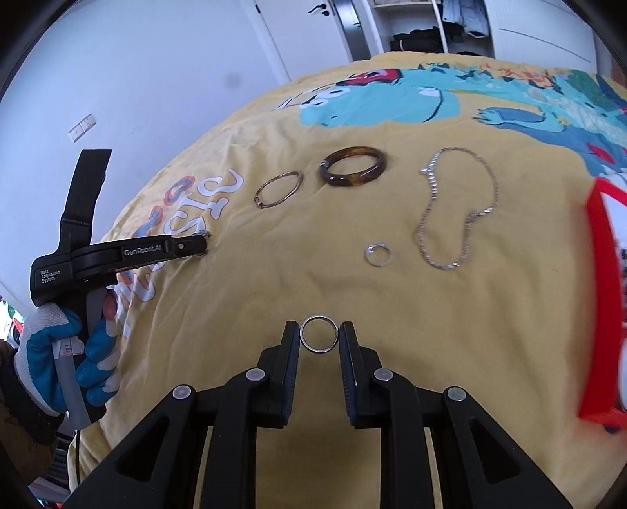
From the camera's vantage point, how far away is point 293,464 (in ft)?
0.342

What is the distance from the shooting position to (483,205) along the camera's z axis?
6.66 inches

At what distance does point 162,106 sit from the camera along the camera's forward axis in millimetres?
1044

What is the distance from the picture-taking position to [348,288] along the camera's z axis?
0.550 ft

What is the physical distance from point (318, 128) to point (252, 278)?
0.940 ft

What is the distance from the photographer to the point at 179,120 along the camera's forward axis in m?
1.193

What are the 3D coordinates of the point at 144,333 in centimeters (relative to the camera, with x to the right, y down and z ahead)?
(-18.1, 6.8, 19.6)

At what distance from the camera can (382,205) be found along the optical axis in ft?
0.671

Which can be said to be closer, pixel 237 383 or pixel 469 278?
pixel 237 383

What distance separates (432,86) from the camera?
0.367 meters

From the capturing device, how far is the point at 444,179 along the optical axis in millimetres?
200

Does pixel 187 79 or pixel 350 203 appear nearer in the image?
pixel 350 203

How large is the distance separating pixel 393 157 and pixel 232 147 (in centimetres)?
32.3

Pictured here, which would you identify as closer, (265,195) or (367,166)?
(367,166)

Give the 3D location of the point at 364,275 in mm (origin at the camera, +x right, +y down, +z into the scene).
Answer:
(32, 6, 170)

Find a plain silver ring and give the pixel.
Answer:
(318, 334)

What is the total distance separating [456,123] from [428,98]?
0.133 metres

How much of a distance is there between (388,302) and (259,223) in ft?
0.519
